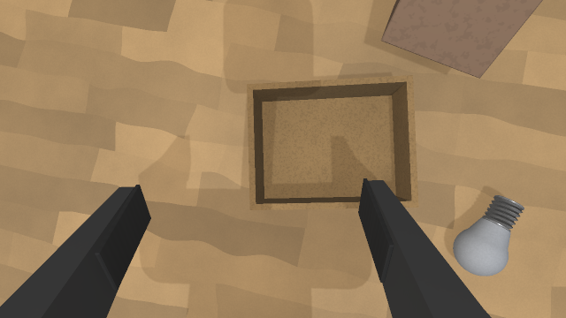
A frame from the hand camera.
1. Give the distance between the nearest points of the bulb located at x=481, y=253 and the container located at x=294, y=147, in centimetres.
3.1 centimetres.
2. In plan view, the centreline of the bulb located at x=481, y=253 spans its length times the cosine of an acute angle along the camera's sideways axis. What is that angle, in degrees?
60 deg.
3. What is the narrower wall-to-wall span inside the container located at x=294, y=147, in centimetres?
5.5 centimetres.
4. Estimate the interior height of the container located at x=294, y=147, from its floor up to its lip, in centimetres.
2.7 centimetres.
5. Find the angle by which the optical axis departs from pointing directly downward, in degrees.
6 deg.
